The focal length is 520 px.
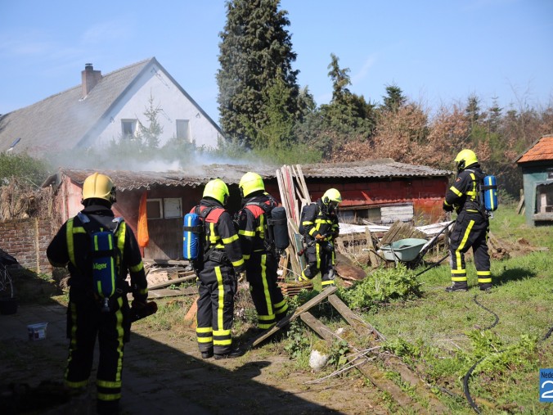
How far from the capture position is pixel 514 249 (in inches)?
529

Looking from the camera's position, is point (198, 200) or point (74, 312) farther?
point (198, 200)

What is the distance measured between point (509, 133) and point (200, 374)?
1292 inches

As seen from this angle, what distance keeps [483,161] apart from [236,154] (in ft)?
53.8

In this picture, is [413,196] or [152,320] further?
[413,196]

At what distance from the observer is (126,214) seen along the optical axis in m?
12.8

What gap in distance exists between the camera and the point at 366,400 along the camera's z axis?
188 inches

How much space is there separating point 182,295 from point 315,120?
853 inches

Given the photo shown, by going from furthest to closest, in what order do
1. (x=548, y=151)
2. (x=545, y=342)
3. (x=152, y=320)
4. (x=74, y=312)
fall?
(x=548, y=151), (x=152, y=320), (x=545, y=342), (x=74, y=312)

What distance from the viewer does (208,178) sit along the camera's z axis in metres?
13.4

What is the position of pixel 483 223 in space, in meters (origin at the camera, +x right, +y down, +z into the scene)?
(3.63, 0.29, 9.18)

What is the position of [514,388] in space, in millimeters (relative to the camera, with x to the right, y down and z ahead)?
(2135, 1625, 4705)

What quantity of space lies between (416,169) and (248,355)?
41.9 ft

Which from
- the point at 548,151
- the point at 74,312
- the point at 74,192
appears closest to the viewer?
the point at 74,312

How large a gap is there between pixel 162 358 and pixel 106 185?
8.97 feet

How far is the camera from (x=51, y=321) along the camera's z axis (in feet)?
29.5

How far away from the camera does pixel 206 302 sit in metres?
6.37

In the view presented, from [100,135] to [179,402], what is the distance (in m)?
22.5

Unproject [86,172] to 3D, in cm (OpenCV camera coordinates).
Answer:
(-493, -91, 1331)

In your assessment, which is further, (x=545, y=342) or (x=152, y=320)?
(x=152, y=320)

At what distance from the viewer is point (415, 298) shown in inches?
343

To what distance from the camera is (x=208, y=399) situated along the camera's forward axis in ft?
16.0

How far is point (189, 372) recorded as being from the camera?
5839mm
